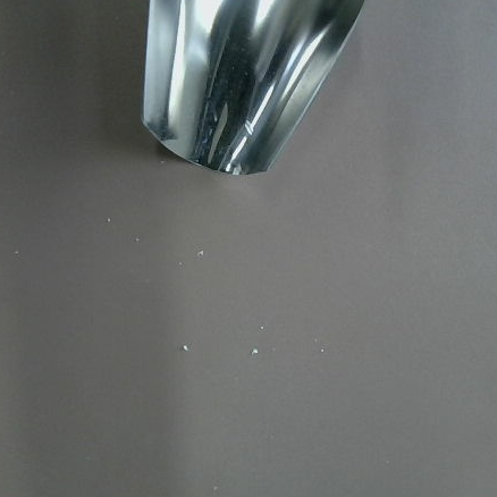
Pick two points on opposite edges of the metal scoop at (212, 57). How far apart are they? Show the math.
Physical size ≈ 8.7 cm
Edges: (148, 53), (332, 65)
Apparent size = √((332 - 148)² + (65 - 53)²) = 184 px
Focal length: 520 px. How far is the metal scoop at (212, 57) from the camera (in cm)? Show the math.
Distance from the camera = focal length · physical size / apparent size = 520 · 8.7 / 184 = 24.6 cm
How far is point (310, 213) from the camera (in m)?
0.288
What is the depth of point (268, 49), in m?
0.254
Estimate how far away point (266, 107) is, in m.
0.259
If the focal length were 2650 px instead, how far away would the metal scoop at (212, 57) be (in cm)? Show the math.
Distance from the camera = focal length · physical size / apparent size = 2650 · 8.7 / 184 = 125.3 cm
